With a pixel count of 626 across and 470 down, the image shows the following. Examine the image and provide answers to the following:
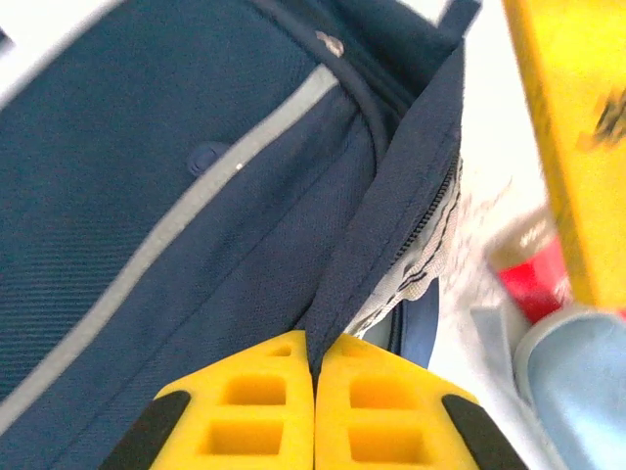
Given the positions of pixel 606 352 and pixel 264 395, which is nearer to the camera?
pixel 264 395

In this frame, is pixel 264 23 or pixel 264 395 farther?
pixel 264 23

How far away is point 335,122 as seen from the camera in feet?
0.70

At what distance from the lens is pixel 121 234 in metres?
0.19

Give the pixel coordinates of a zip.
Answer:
(423,222)

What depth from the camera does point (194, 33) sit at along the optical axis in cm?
21.5

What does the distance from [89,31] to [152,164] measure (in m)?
0.08

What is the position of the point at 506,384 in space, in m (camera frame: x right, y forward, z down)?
(0.121, 0.235, 0.094)

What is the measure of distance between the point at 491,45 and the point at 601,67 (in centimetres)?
20.2

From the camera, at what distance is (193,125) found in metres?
0.21

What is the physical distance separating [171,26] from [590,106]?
0.676ft

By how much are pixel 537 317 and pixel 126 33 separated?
30.9 centimetres

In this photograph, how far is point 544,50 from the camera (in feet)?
0.39

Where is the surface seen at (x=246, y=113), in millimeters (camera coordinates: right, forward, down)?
(-36, 210, -66)

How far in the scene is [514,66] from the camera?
29.0 cm

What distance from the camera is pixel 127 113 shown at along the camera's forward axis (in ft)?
0.67

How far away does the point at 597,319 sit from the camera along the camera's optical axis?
0.752 ft

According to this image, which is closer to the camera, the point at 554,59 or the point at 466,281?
the point at 554,59
